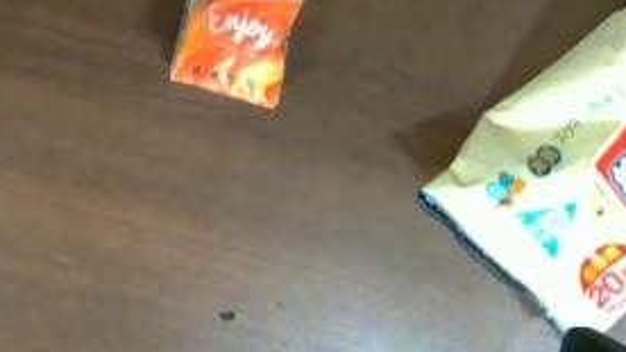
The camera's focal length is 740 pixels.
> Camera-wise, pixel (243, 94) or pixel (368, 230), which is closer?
Pixel (243, 94).
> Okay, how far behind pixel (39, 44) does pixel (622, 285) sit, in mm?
70 millimeters.
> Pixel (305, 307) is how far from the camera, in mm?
404 millimeters.
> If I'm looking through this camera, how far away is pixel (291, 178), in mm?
382 millimeters.
